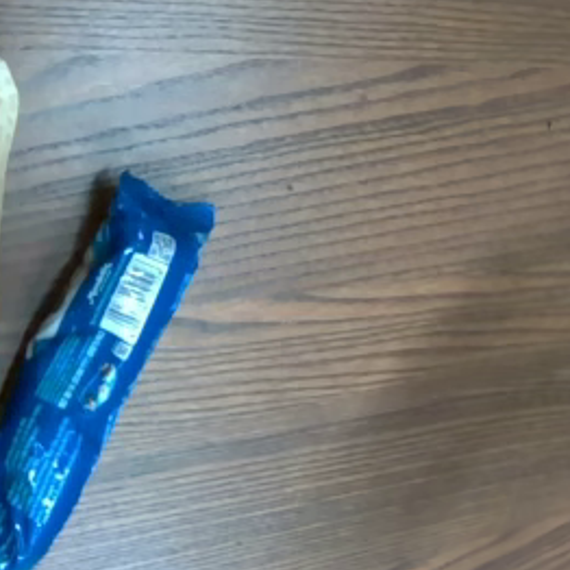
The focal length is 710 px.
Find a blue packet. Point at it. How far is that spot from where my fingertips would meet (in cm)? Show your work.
Where the fingertips would meet: pixel (294, 433), depth ≈ 9.5 cm
Blue packet: pixel (92, 344), depth ≈ 29.3 cm
Ahead = object depth - fingertip depth = 29.3 - 9.5 = 19.8 cm
Right of the fingertips ≈ -8.6 cm
Down from the fingertips ≈ 3.3 cm
Distance = sqrt(ahead^2 + right^2 + down^2) = sqrt(19.8^2 + (-8.6)^2 + 3.3^2) = 21.8 cm
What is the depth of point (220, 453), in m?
0.357
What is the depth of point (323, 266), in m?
0.373
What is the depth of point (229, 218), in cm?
35.2
